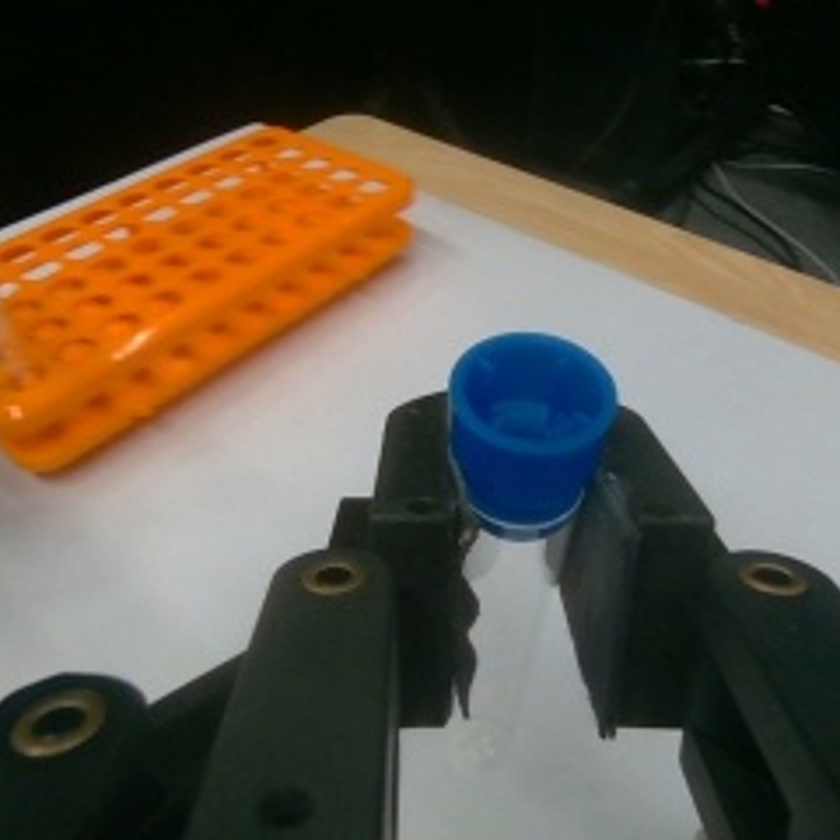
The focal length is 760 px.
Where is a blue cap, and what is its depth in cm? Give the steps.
Location: (533, 404)
Endpoints: (532, 334), (532, 537)
Span in the image = 537 - 334 = 203 px
Real span ≈ 2.4 cm
Distance = focal length * real span / span in the image = 760 * 2.4 / 203 = 9.0 cm
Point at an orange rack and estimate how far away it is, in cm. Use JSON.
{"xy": [159, 281], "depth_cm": 34.6}
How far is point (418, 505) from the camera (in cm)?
7.7
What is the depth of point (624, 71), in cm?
142.4
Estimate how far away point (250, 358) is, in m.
0.380
